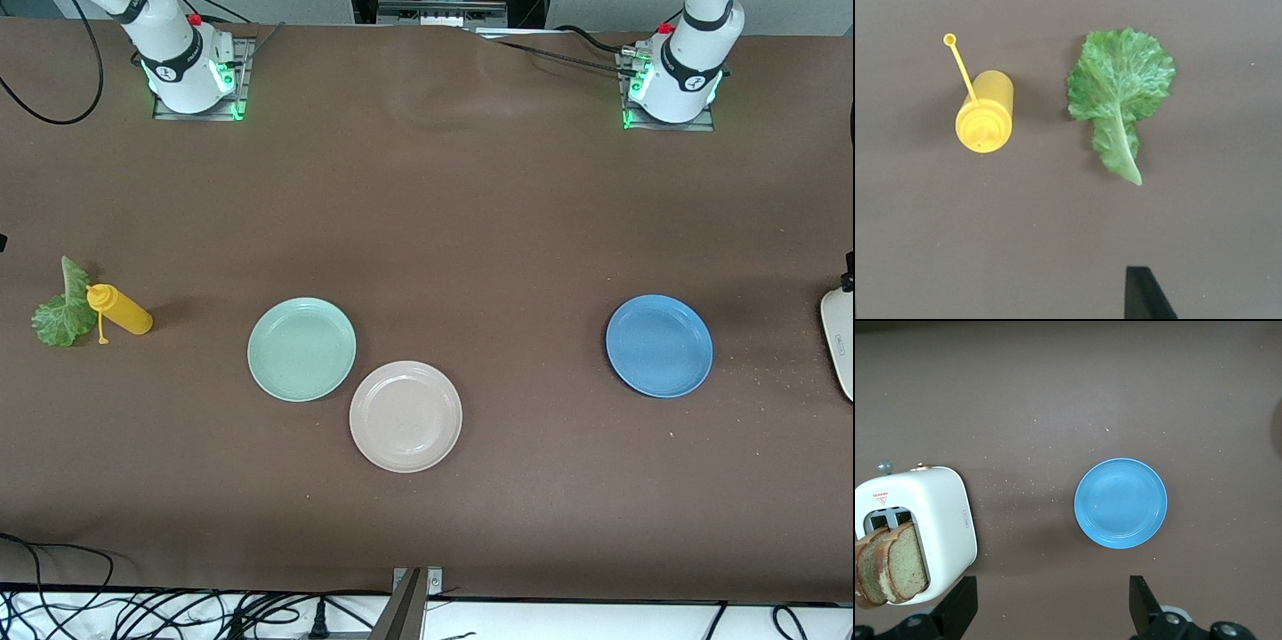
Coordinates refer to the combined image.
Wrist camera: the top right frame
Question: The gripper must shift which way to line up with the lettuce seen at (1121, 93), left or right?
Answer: right

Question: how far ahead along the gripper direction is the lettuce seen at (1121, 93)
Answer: about 34.6 centimeters

